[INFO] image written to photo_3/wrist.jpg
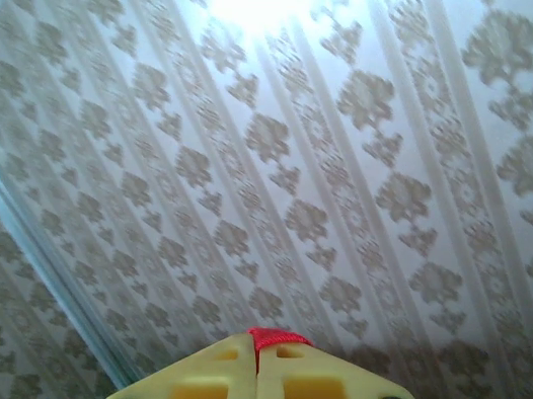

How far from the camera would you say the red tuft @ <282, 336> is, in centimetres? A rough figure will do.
9cm
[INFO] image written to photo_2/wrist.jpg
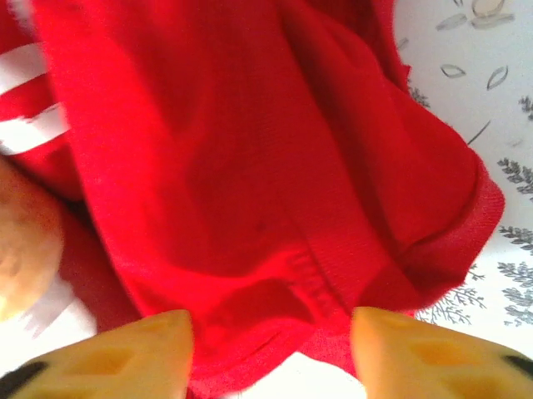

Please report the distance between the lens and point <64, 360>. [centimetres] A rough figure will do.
6cm
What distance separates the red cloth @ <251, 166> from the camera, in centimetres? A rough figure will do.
9cm
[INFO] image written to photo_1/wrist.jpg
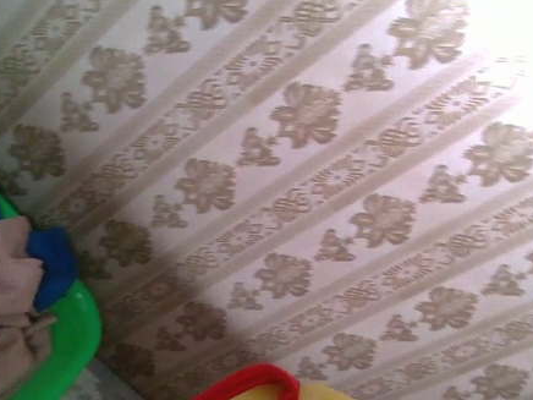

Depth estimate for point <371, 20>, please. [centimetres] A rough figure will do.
43cm
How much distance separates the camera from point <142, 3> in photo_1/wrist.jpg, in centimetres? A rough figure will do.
45cm
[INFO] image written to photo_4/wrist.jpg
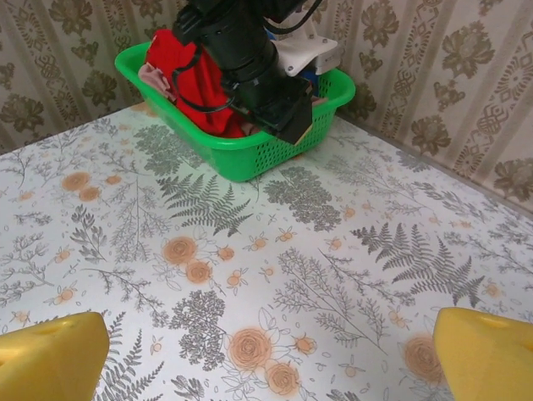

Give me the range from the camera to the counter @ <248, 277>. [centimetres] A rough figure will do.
38cm
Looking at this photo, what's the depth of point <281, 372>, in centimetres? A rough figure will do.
31cm
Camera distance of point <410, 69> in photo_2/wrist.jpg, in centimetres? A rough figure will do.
11cm
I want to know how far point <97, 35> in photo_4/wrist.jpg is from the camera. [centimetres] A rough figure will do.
60cm
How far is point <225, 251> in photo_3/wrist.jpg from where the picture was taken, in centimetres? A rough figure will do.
67cm
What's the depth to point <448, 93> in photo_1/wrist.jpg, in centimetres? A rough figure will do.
45cm
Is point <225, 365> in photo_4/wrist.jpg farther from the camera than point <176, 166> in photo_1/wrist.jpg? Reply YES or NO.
NO
